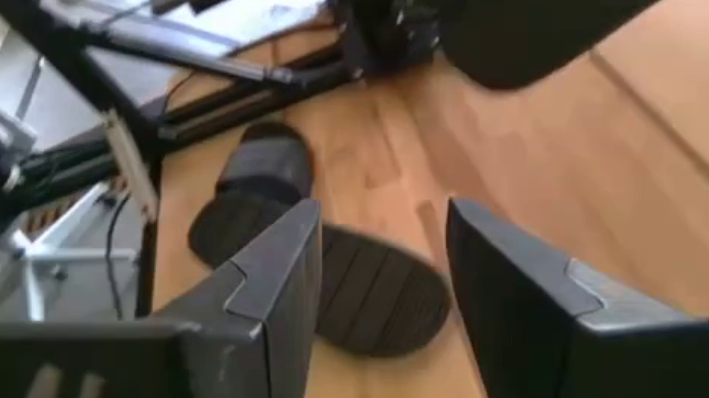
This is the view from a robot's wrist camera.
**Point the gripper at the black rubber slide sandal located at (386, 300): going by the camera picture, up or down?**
down

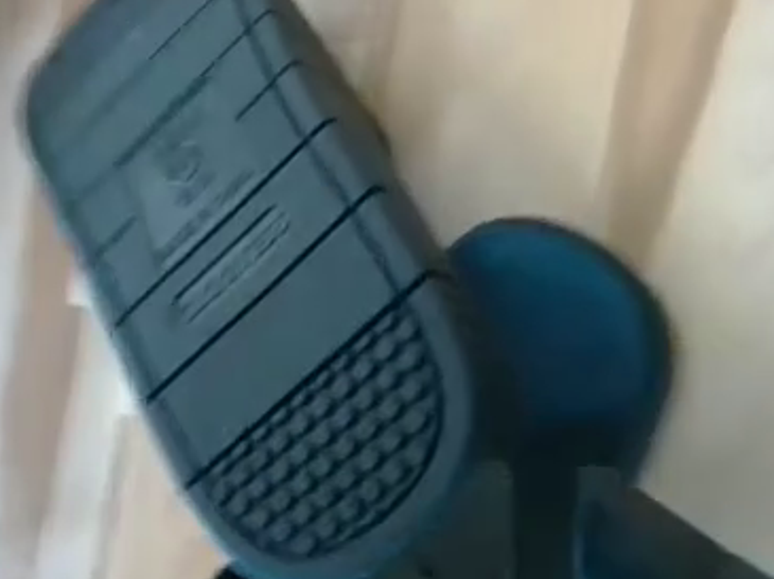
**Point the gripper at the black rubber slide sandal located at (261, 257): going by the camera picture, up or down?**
up

